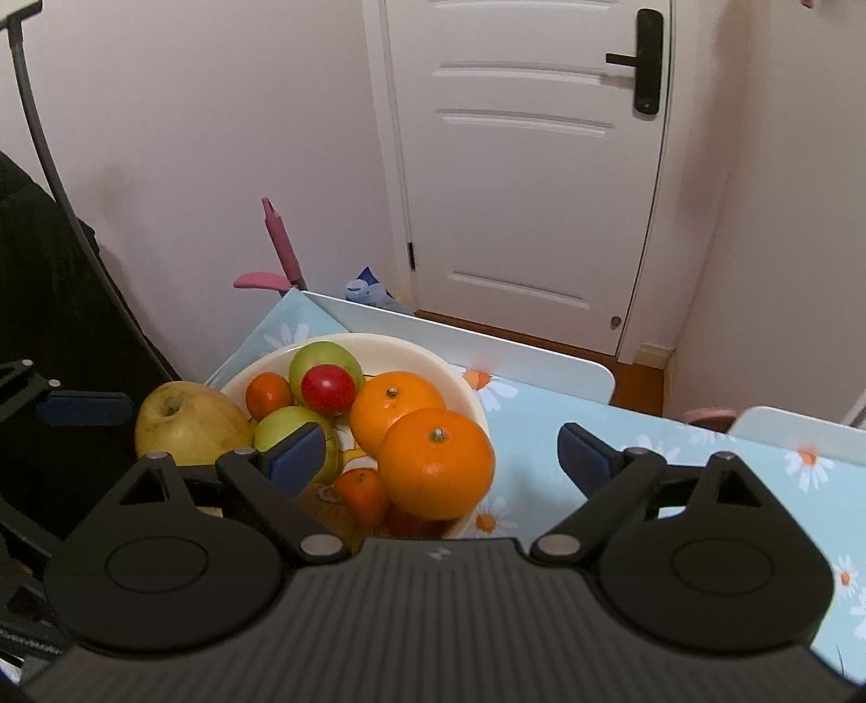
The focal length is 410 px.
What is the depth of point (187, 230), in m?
0.670
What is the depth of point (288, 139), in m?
0.846
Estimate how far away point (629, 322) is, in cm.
122.8
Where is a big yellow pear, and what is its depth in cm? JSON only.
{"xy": [188, 420], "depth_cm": 17.6}
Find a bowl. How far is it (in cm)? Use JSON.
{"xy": [377, 352], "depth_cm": 30.5}
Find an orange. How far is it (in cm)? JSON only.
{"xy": [437, 459], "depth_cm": 18.2}
